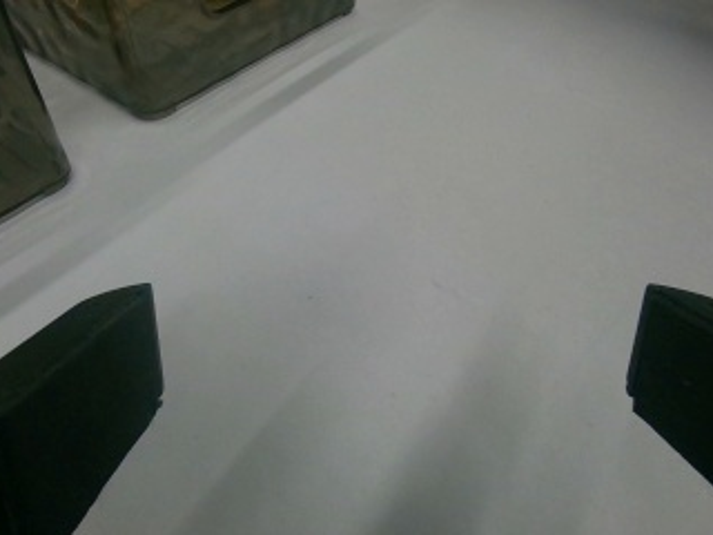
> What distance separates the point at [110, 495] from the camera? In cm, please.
11.1 centimeters.
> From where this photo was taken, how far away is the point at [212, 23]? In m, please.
0.190 meters.
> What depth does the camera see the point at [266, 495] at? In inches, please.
4.5 inches.
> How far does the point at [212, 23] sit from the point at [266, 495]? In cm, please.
17.4 centimeters.
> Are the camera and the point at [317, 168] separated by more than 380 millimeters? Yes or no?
No.
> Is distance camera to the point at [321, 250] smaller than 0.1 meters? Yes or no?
No.
